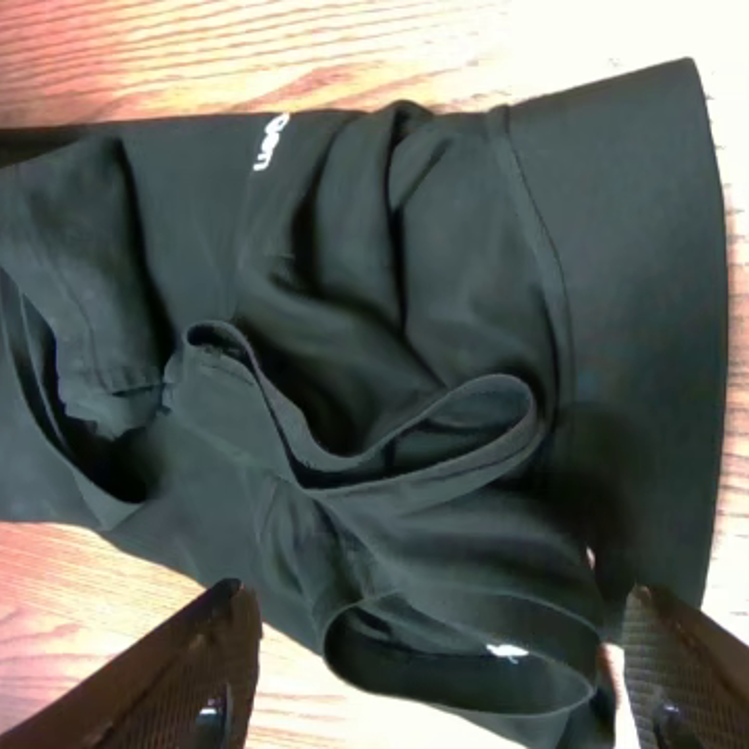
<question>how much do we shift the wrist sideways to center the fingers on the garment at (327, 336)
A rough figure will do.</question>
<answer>Close to 4 cm to the left.</answer>
